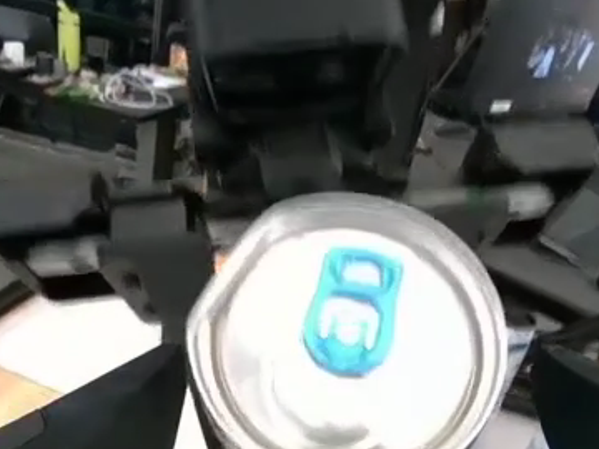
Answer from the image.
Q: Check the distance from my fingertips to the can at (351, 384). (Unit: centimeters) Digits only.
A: 1.6
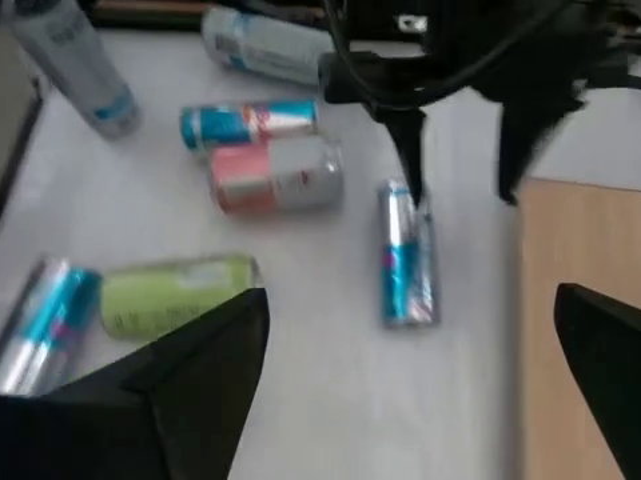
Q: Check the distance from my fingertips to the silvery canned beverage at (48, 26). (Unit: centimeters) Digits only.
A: 39.3
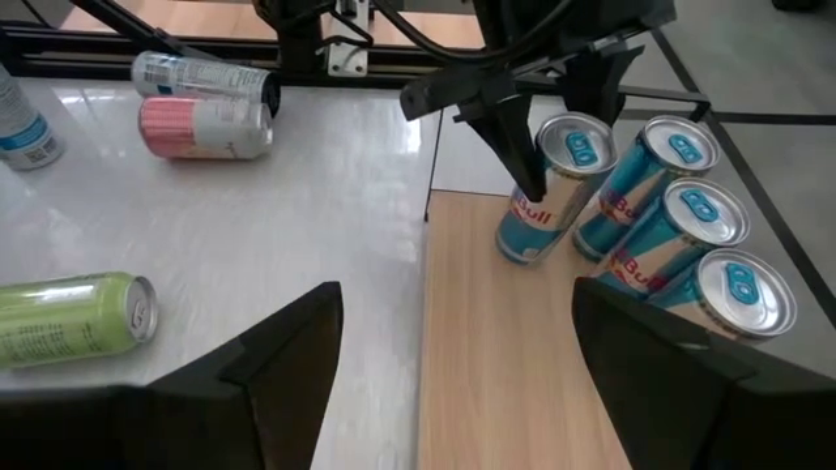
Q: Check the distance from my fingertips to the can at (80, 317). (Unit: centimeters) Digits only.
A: 32.7
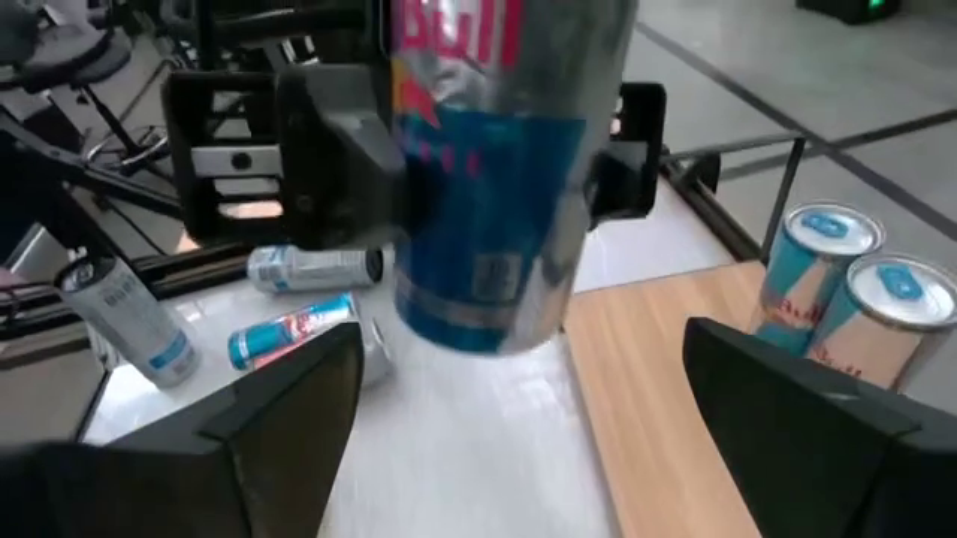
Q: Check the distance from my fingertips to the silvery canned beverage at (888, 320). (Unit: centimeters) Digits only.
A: 24.9
